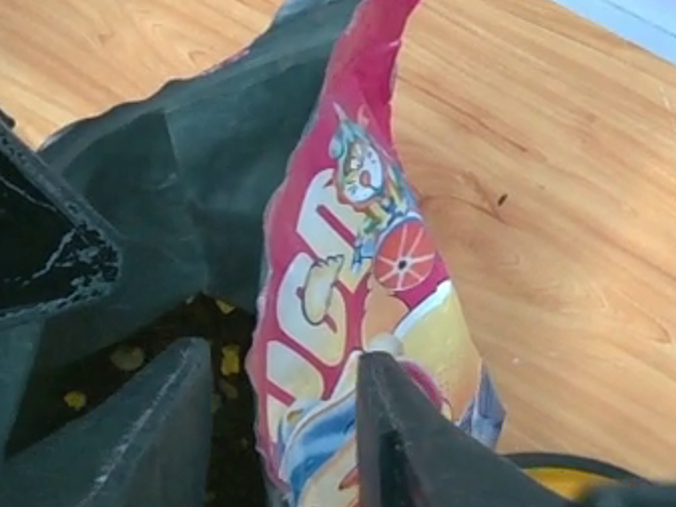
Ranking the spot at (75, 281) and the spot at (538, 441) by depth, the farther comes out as the spot at (538, 441).
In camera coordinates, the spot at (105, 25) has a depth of 52.9 centimeters.
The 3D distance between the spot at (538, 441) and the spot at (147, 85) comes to 30.2 centimeters.
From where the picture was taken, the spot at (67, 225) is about 15.0 centimeters away.
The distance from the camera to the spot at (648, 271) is 46.8 centimeters.
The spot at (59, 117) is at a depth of 50.9 centimeters.
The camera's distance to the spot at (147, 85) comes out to 51.4 centimeters.
